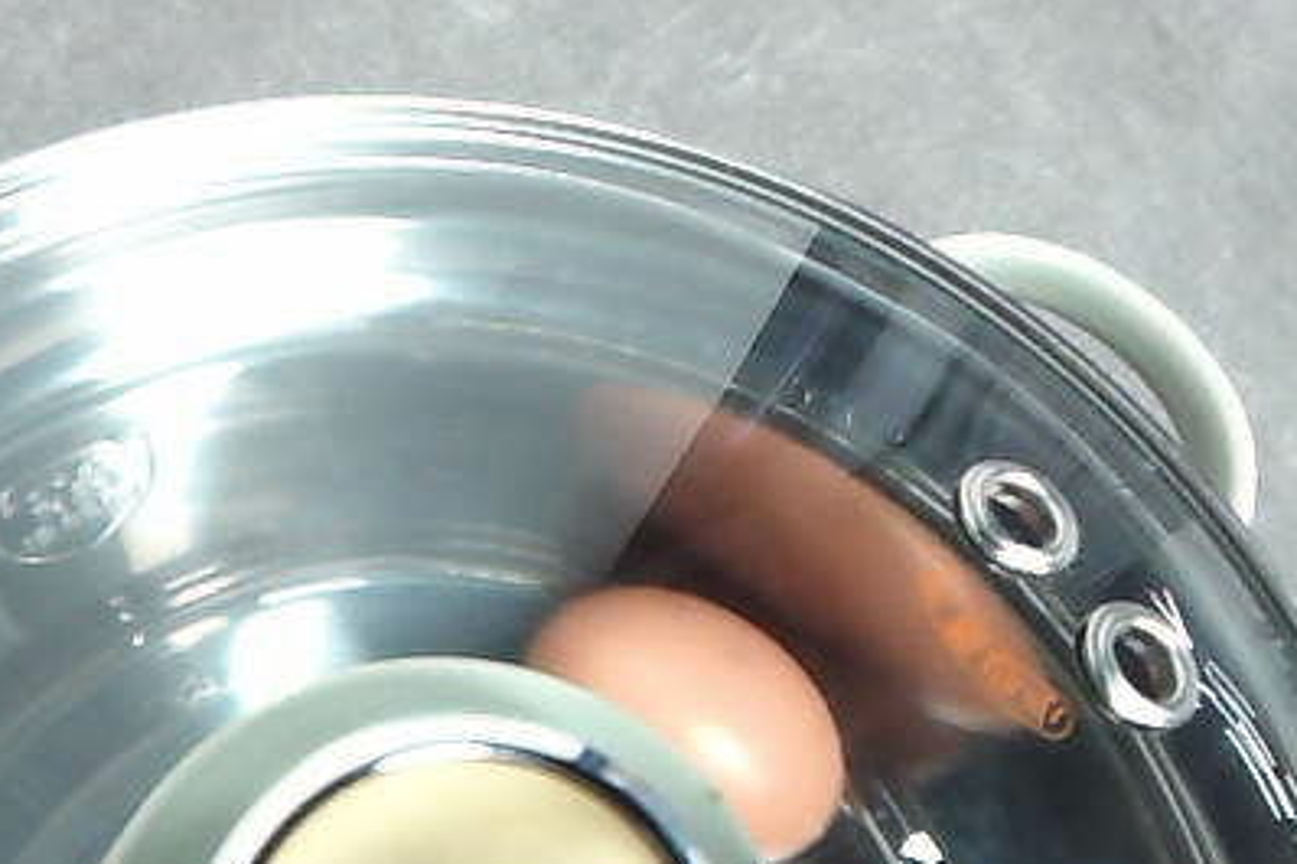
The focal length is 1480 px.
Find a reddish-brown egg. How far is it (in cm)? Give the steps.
Position in the image: (699, 709)
Edges: (587, 595), (839, 807)
Size in the image = sqrt((839 - 587)^2 + (807 - 595)^2) = 329 px
Actual size ≈ 5.2 cm
Depth = focal length * actual size / size in the image = 1480 * 5.2 / 329 = 23.4 cm
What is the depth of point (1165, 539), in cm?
19.7
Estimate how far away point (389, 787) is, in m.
0.112
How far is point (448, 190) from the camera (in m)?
0.202
